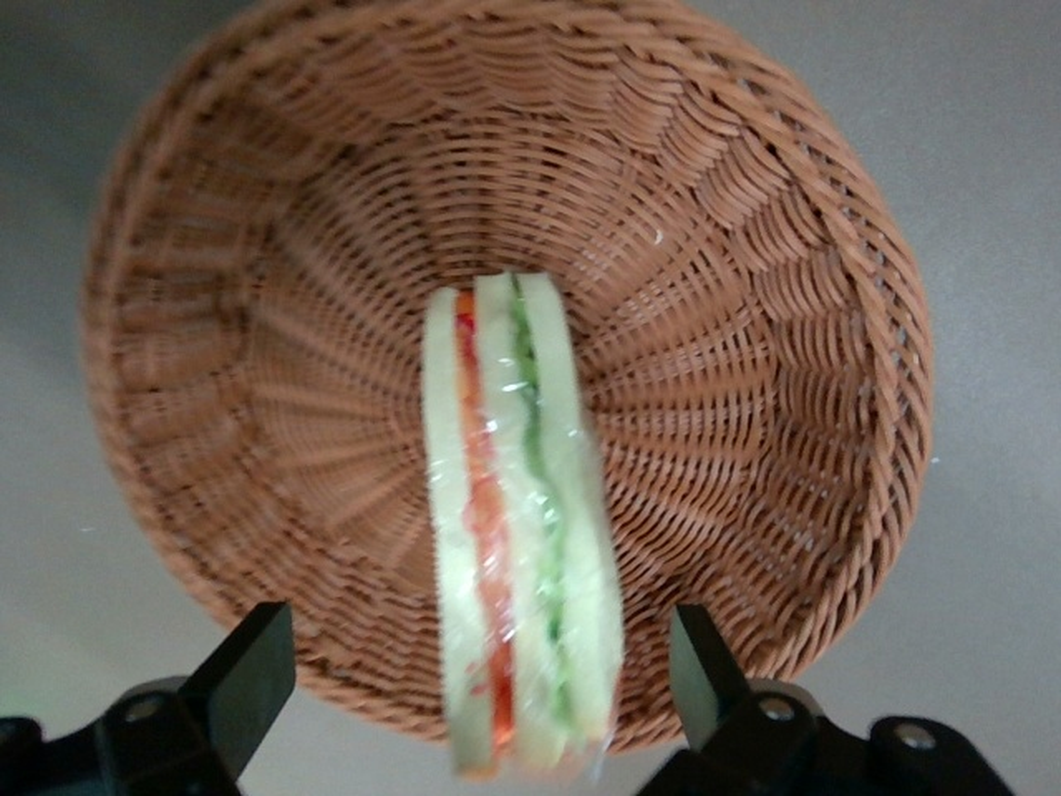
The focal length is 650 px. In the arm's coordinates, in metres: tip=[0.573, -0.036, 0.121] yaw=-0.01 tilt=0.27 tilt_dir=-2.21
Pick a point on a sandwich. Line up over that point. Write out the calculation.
Sandwich: at (518, 546)
Where the gripper would land: (503, 564)
Error right in the image ≈ 0.004 m
Error up in the image ≈ 0.003 m
Image right, in the arm's axes = (cos(yaw), sin(yaw)) = (cos(-0.01), sin(-0.01)) = (1.000, -0.010)
Image up, in the arm's axes = (-sin(yaw), cos(yaw)) = (0.010, 1.000)
Move = error right × image right + error up × image up = 0.004 × (1.000, -0.010) + 0.003 × (0.010, 1.000) = (0.004, 0.003) m
Target = tip + move = (0.573, -0.036) + (0.004, 0.003) = (0.577, -0.033) m
Distance to move = √(0.004² + 0.003²) = 0.005 m
Lined up before moving (within 0.02 m)? 0.005 < 0.02, so yes
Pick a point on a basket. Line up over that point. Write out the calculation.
Basket: at (748, 330)
Where the gripper would land: (503, 564)
Error right in the image ≈ 0.076 m
Error up in the image ≈ 0.048 m
Image right, in the arm's axes = (cos(yaw), sin(yaw)) = (cos(-0.01), sin(-0.01)) = (1.000, -0.010)
Image up, in the arm's axes = (-sin(yaw), cos(yaw)) = (0.010, 1.000)
Move = error right × image right + error up × image up = 0.076 × (1.000, -0.010) + 0.048 × (0.010, 1.000) = (0.076, 0.047) m
Target = tip + move = (0.573, -0.036) + (0.076, 0.047) = (0.649, 0.011) m
Distance to move = √(0.076² + 0.047²) = 0.089 m
Lined up before moving (within 0.02 m)? 0.089 ≥ 0.02, so no
